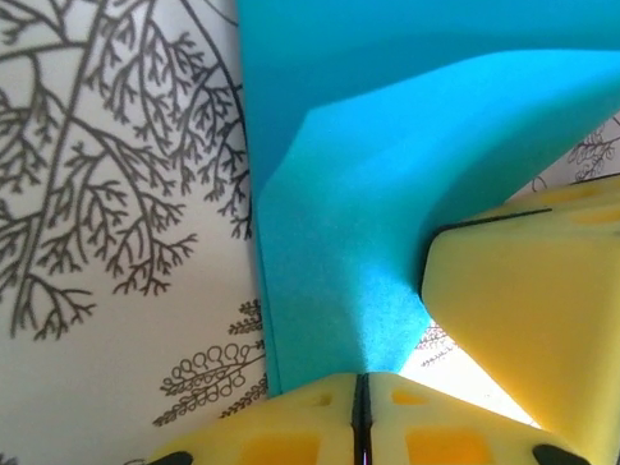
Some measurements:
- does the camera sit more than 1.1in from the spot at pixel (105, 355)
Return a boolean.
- true
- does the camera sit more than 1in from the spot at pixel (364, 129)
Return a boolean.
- true
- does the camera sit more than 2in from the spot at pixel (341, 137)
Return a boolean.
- true
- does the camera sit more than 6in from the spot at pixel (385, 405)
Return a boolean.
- false
